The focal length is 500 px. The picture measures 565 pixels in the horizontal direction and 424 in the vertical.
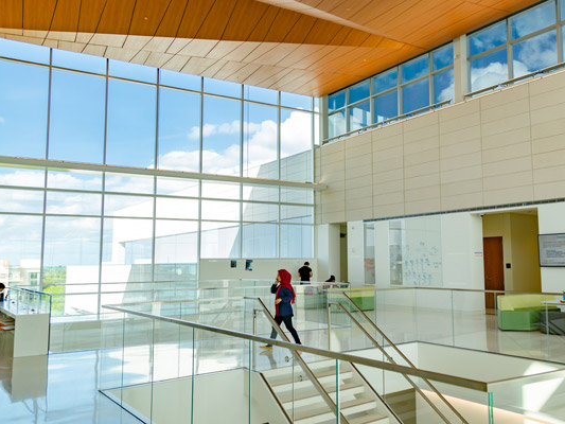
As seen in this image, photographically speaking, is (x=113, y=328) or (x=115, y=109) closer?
(x=113, y=328)

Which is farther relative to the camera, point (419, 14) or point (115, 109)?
point (115, 109)

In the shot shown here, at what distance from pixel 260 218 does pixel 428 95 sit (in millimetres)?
7506

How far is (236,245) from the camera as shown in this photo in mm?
18385

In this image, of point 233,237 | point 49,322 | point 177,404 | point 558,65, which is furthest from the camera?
point 233,237

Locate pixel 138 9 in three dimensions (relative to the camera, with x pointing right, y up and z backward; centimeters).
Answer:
(-340, 479, -1180)

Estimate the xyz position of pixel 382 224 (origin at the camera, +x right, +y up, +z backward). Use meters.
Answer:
(3.37, -0.41, -16.93)

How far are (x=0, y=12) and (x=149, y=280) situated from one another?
8.84 meters

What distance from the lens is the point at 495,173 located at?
13.4 metres

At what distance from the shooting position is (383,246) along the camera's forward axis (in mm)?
16870

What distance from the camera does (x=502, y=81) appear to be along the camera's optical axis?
44.3ft

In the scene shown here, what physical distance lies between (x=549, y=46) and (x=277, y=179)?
33.1ft

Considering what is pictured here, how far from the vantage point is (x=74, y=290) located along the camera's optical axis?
15261 mm

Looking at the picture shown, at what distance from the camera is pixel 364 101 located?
18150mm

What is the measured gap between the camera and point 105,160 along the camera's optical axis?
16076 millimetres

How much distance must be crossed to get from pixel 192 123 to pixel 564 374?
54.4 feet

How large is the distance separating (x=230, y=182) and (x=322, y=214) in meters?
4.01

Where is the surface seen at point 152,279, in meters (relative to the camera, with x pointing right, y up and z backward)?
(-4.35, -2.24, -16.66)

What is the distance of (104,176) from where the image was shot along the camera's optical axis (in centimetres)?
1612

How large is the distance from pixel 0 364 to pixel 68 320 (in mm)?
2125

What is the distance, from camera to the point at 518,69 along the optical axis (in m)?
13.1

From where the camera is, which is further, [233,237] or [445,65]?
[233,237]

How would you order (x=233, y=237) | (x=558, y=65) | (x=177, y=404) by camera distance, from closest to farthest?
(x=177, y=404) < (x=558, y=65) < (x=233, y=237)
